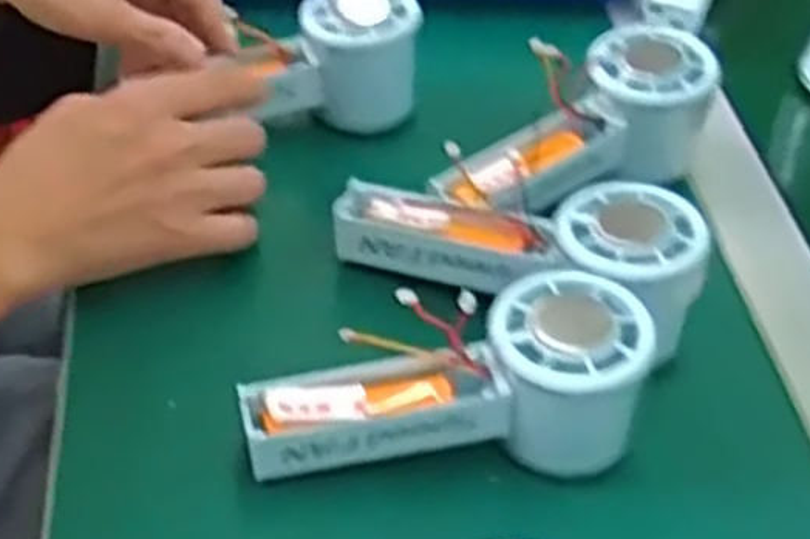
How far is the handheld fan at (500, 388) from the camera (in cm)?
44.2
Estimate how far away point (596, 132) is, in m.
0.520
